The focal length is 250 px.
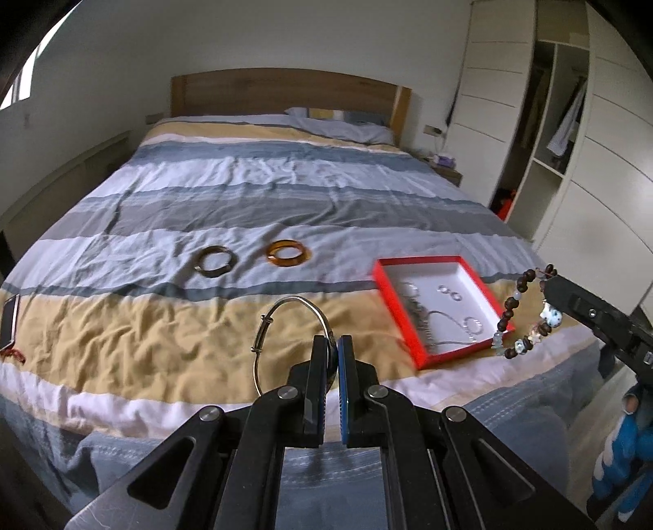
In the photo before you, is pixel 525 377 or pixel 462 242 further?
pixel 462 242

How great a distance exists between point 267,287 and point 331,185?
1.647 feet

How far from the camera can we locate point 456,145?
1.78 metres

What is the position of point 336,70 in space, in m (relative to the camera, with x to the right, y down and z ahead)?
(0.033, -1.546, 1.405)

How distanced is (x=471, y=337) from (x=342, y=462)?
29.6 centimetres

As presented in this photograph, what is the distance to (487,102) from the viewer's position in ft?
4.30

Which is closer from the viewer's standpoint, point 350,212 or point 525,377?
point 525,377

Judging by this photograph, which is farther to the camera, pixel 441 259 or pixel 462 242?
pixel 462 242

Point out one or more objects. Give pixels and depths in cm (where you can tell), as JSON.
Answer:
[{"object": "red box", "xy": [412, 304], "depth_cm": 42.0}, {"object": "amber bangle", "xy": [286, 253]}, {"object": "wooden headboard", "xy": [281, 91], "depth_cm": 142.3}, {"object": "striped duvet", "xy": [254, 191], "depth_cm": 65.4}, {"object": "brown bangle", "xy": [216, 262]}, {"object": "thin silver bangle", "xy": [272, 322]}]

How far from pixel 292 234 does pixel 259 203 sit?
0.544 ft

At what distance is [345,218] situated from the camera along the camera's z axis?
60.5 cm

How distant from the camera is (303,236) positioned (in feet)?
1.70

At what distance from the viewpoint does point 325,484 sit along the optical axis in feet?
0.62

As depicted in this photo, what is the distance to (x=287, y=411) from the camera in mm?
72

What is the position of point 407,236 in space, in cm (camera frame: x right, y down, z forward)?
(18.1, -10.0, 58.2)

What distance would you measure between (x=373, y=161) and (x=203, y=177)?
0.78 meters

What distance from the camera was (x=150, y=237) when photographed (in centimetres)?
43.8

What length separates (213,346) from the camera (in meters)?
0.28
